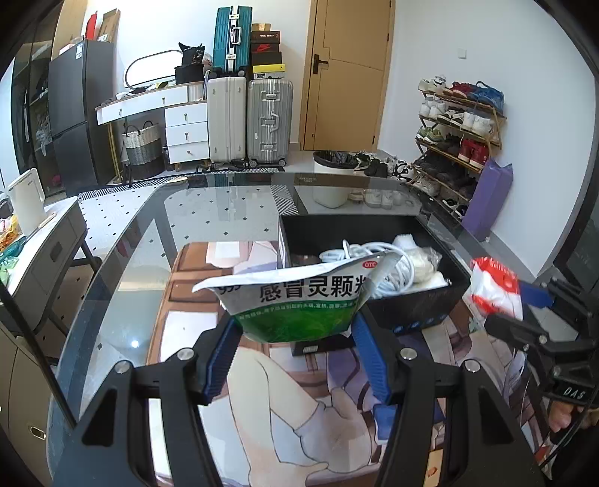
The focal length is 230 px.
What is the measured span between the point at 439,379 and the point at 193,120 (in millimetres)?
1909

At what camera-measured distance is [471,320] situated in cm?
22.3

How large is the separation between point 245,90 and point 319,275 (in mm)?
1788

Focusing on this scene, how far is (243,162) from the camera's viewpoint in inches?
67.73

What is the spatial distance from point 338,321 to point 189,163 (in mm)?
1964

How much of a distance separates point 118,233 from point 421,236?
134.9 centimetres

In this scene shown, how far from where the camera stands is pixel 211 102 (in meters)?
1.359

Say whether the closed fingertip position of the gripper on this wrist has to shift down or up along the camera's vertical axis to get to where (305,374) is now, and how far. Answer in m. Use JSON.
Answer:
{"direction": "down", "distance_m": 0.072}

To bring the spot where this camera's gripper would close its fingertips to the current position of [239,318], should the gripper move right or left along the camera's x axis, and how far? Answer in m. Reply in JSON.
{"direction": "left", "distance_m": 0.025}

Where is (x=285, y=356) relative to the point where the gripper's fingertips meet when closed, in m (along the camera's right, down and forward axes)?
(-0.011, 0.060, 0.058)

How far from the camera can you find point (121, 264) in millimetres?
254

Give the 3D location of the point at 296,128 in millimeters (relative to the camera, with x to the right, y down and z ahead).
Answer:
(-20, -1227, 2123)

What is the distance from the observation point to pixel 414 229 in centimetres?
25.8

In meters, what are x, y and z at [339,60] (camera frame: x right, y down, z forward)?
(0.408, -1.878, 1.691)

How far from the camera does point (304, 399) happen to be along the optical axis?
0.516 ft

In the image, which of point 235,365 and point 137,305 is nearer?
point 235,365

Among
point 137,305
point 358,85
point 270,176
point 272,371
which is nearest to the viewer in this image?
point 272,371

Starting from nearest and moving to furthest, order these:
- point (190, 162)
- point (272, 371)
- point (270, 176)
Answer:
point (272, 371) < point (270, 176) < point (190, 162)

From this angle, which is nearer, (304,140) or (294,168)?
(294,168)

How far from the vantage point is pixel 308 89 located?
73.38 inches

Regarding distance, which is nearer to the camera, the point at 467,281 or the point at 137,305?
the point at 467,281

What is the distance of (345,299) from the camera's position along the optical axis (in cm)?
9.8

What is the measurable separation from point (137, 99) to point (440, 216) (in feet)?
6.556

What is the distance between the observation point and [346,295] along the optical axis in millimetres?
97

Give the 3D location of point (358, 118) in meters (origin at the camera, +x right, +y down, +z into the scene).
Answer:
(0.658, -1.423, 2.170)

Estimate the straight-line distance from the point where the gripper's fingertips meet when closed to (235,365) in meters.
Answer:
0.097

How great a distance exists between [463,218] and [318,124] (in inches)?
65.73
